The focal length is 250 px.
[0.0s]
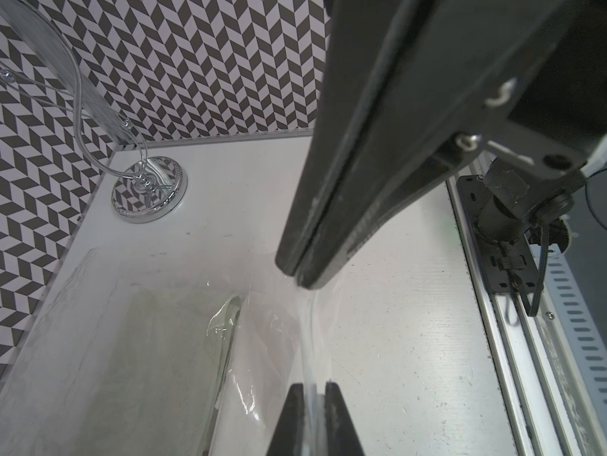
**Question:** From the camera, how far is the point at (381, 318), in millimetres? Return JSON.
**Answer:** {"estimate_mm": 352}

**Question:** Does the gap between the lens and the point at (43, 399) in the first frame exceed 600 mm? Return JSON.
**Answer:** {"estimate": false}

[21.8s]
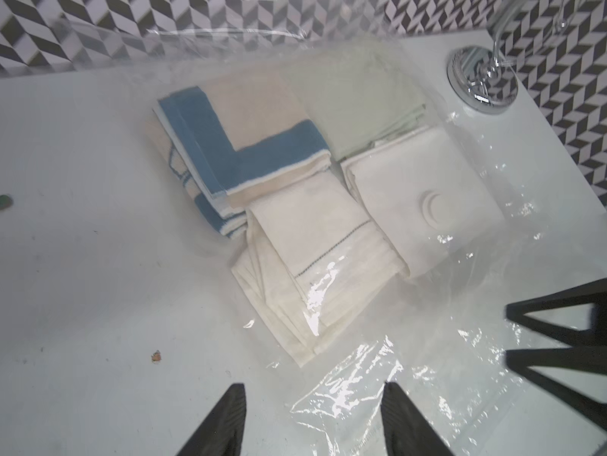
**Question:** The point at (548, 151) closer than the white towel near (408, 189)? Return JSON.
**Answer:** {"estimate": false}

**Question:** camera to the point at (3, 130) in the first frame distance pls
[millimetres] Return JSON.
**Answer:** {"estimate_mm": 396}

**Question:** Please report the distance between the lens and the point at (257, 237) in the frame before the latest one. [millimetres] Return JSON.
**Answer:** {"estimate_mm": 430}

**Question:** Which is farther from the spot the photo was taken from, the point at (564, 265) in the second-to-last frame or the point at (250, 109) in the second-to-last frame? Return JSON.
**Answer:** {"estimate": "point at (250, 109) in the second-to-last frame"}

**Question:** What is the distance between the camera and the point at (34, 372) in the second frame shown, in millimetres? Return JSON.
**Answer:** {"estimate_mm": 235}

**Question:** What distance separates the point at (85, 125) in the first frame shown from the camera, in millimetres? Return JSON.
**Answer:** {"estimate_mm": 529}

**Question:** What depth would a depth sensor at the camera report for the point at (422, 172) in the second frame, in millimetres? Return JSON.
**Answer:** {"estimate_mm": 417}

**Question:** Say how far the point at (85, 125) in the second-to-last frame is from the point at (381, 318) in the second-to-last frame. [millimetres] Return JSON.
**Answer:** {"estimate_mm": 680}

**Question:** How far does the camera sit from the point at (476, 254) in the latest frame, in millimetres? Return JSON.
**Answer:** {"estimate_mm": 398}

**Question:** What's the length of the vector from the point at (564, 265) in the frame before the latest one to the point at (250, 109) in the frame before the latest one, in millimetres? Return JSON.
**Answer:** {"estimate_mm": 582}

